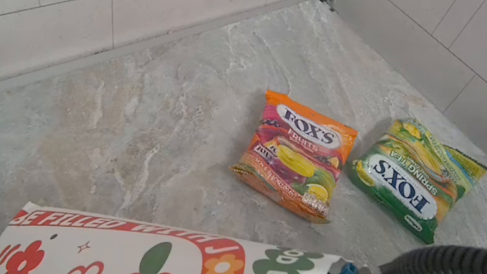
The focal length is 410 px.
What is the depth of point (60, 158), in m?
0.48
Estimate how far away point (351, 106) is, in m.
0.64
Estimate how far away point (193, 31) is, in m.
0.67
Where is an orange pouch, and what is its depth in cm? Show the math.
Pixel: (290, 164)
Endpoints: (253, 136), (339, 177)
Apparent size = sqrt((339 - 253)^2 + (177 - 136)^2) = 95 px
Actual size: about 12.0 cm
Distance = focal length * actual size / apparent size = 410 * 12.0 / 95 = 51.8 cm
